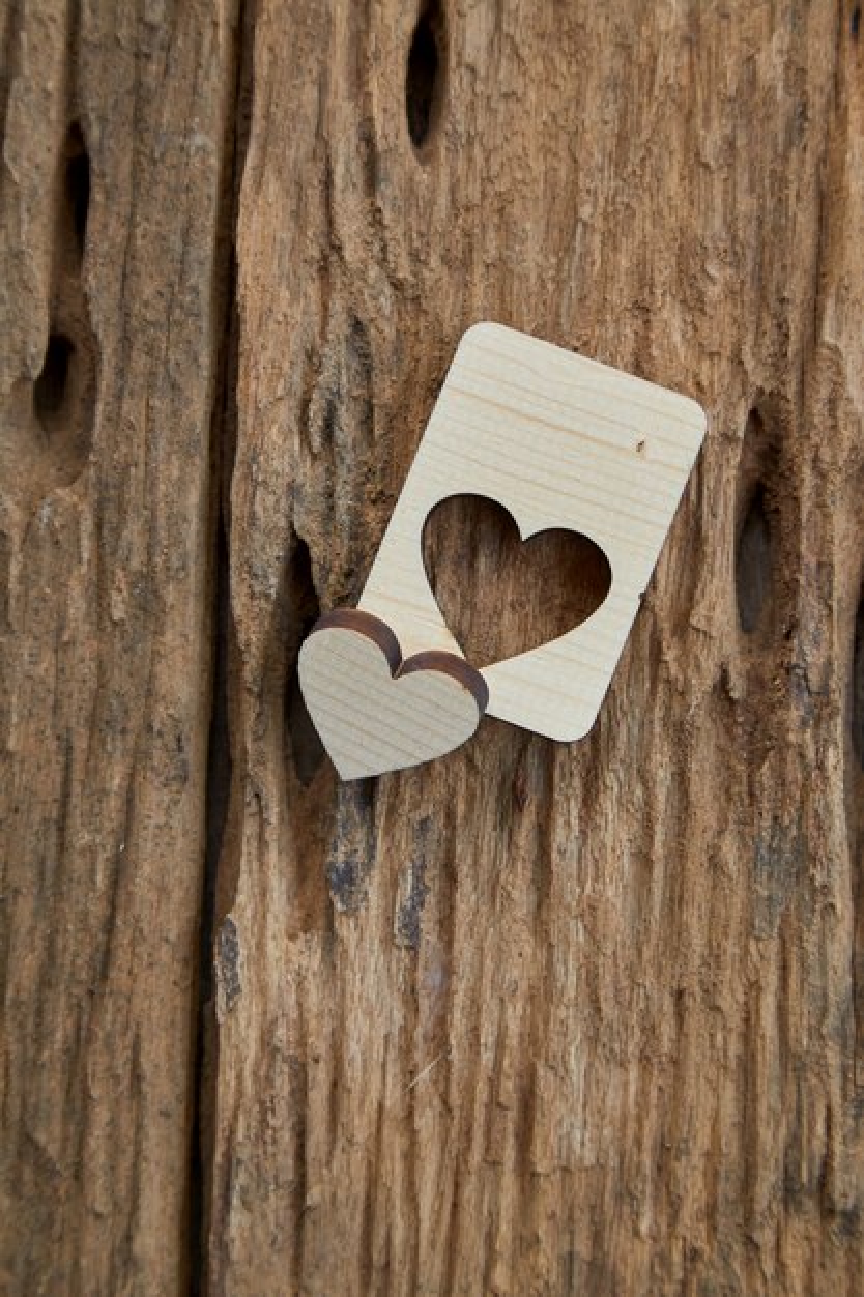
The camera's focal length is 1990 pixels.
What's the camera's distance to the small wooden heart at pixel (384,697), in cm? 32.1 centimetres
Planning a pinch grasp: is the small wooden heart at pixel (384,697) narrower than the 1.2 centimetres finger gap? no
